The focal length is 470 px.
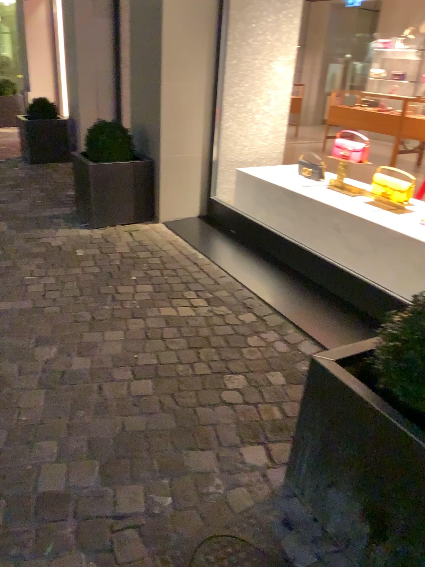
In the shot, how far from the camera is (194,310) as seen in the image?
2625 mm

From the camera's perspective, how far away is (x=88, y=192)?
3.63 meters

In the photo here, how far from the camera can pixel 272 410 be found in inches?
75.9

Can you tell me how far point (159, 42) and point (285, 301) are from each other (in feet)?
6.90

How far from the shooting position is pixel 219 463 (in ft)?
5.35

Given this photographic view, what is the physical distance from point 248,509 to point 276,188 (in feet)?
7.97

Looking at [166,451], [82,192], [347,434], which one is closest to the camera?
[347,434]

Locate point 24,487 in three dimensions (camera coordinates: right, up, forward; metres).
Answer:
(-0.58, -0.65, 1.46)

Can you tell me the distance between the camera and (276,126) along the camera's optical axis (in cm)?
414

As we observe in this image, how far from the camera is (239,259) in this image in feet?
10.8

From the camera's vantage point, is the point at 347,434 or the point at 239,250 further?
the point at 239,250

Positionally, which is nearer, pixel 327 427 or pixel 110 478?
pixel 327 427

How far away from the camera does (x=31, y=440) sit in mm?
1639

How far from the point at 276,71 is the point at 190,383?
9.61 feet

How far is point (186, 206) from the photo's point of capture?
402 centimetres

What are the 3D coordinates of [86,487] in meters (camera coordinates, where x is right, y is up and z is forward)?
(-0.40, -0.66, 1.48)

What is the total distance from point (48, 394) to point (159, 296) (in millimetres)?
998

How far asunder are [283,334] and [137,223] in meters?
1.93

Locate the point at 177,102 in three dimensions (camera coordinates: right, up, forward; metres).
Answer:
(-0.27, 1.36, 3.63)

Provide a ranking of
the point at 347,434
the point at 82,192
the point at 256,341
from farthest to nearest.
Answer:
the point at 82,192 > the point at 256,341 > the point at 347,434

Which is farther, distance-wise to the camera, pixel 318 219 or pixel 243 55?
pixel 243 55

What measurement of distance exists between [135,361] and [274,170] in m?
2.29

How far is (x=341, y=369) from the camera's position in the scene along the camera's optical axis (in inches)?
54.2
